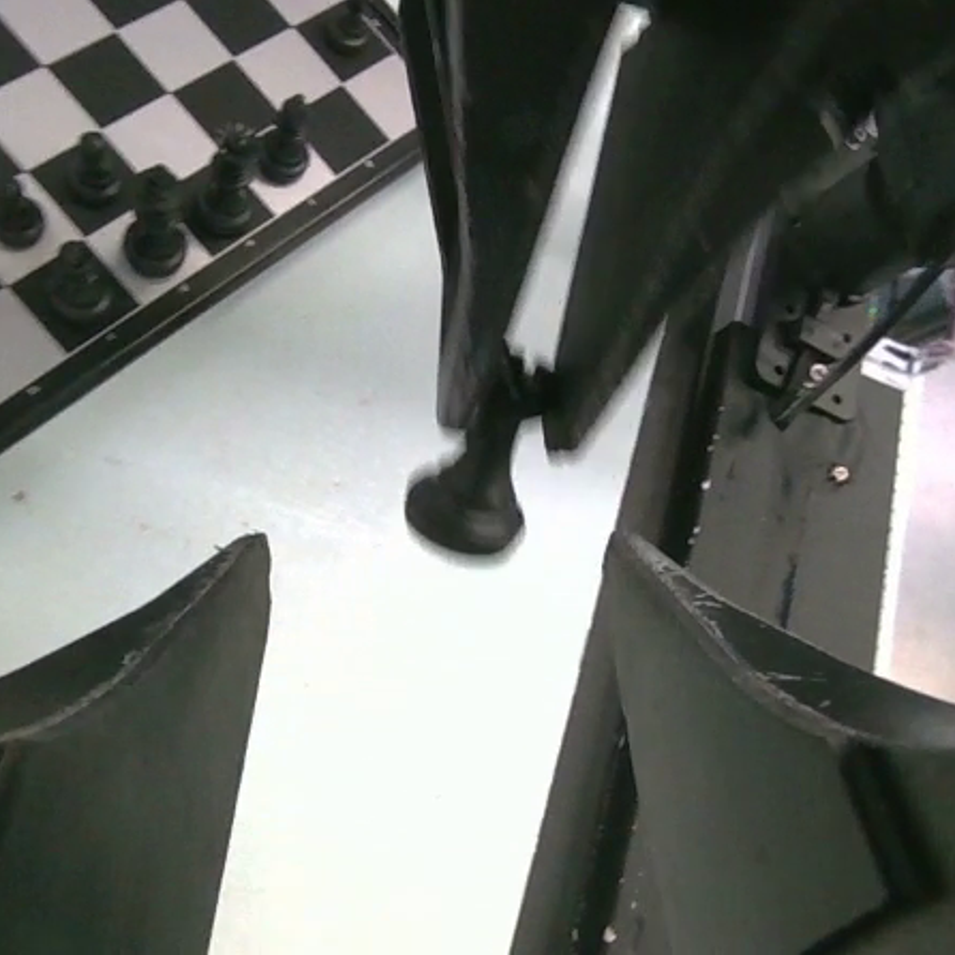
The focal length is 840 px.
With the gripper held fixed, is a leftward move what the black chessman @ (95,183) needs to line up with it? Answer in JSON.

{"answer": false}

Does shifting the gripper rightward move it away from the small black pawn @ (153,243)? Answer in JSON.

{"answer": true}

